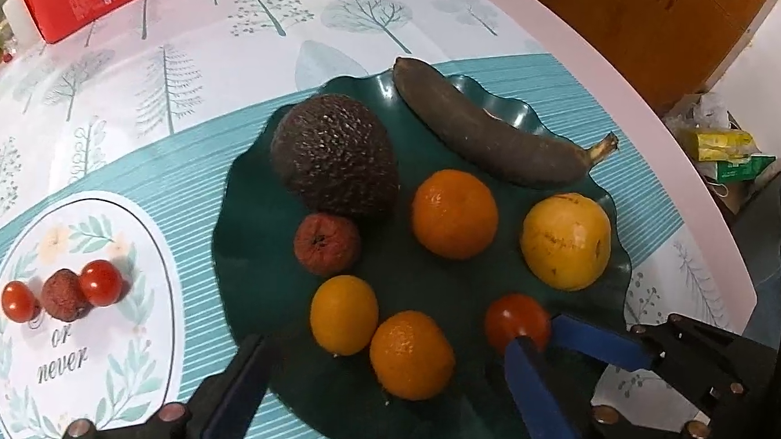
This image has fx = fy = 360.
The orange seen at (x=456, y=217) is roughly 4.4 cm across.
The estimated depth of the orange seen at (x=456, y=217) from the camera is 16.7 cm.
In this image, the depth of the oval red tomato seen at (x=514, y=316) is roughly 16.2 cm.
